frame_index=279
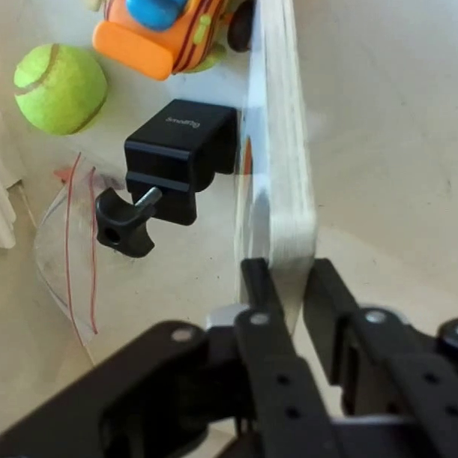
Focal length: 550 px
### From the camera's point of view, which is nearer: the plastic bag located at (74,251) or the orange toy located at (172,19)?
the orange toy

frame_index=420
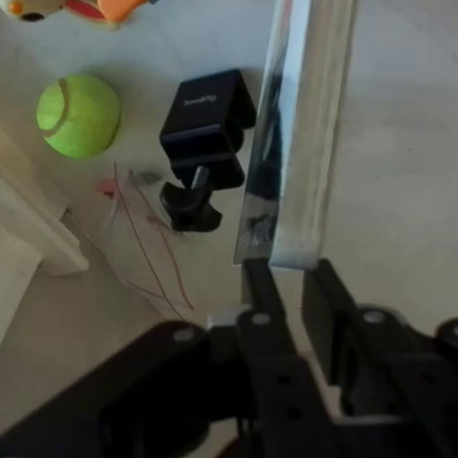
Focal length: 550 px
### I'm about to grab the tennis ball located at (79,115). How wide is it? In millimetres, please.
about 64 millimetres

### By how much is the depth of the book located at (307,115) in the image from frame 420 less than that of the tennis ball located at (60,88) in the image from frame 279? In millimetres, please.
225 millimetres

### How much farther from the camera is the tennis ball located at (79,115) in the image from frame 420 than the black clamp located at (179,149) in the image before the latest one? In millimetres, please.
72 millimetres

